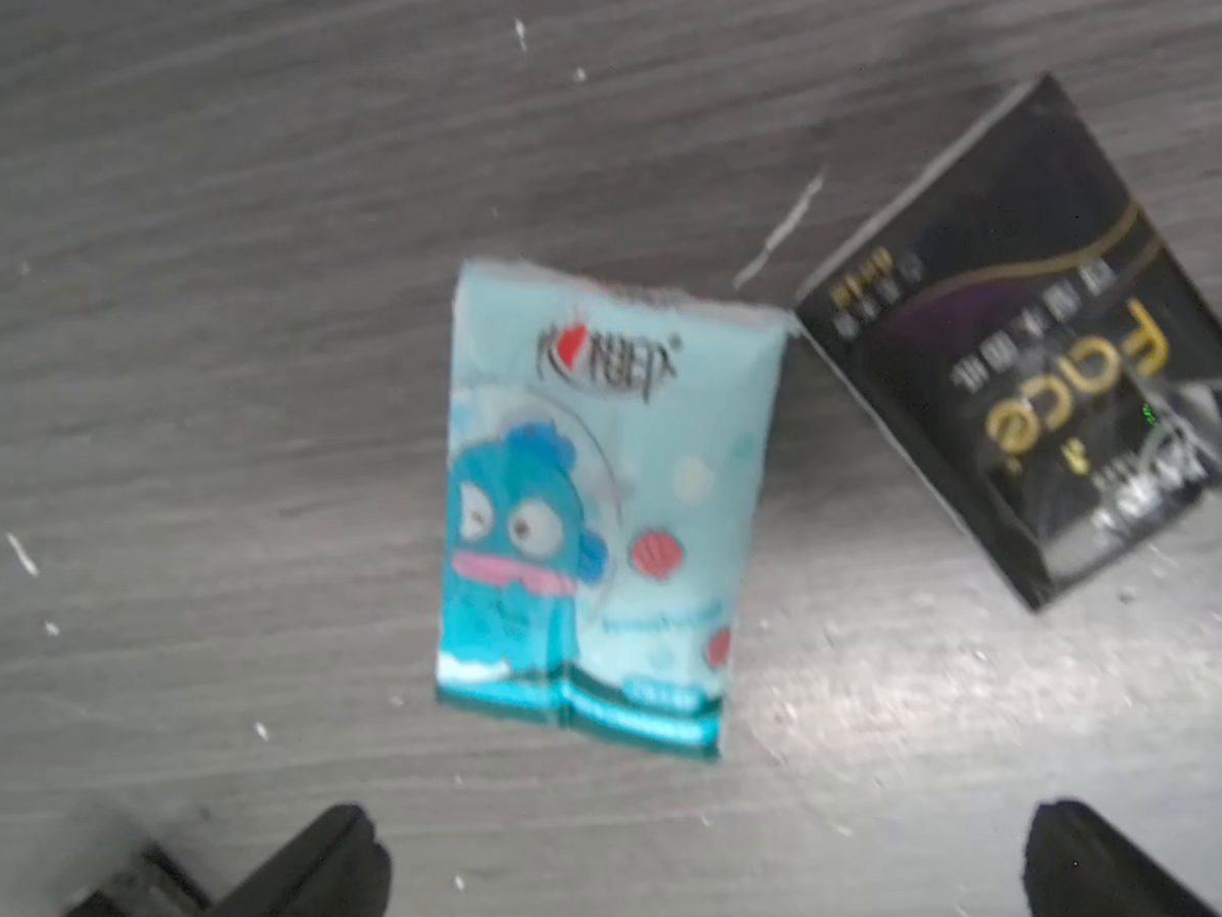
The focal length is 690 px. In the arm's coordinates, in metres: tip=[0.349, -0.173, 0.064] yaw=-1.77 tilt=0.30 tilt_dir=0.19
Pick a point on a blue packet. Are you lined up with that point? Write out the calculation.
Blue packet: pixel (608, 406)
Spot straight below the gripper: (705, 745)
Offset right in the image ≈ -0.014 m
Offset up in the image ≈ 0.054 m
Image right, in the arm's axes = (cos(yaw), sin(yaw)) = (cos(-1.77), sin(-1.77)) = (-0.198, -0.980)
Image up, in the arm's axes = (-sin(yaw), cos(yaw)) = (0.980, -0.198)
Move = offset right × image right + offset up × image up = -0.014 × (-0.198, -0.980) + 0.054 × (0.980, -0.198) = (0.056, 0.003) m
Goal = tip + move = (0.349, -0.173) + (0.056, 0.003) = (0.405, -0.170) m
Length of the move = √(0.056² + 0.003²) = 0.056 m
Lined up (within 0.02 m)? 0.056 ≥ 0.02, so no
